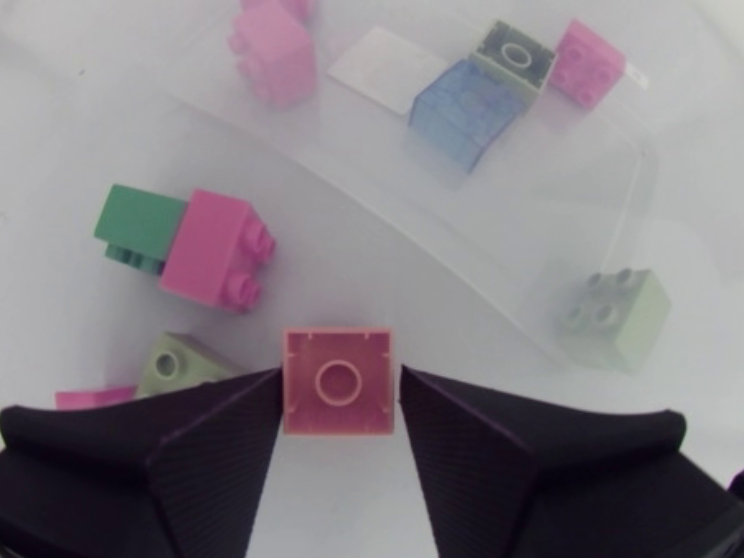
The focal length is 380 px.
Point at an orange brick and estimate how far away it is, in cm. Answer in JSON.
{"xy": [339, 378], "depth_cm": 11.9}
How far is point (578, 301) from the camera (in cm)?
12.9
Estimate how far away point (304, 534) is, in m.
0.12
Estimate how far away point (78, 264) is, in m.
0.13
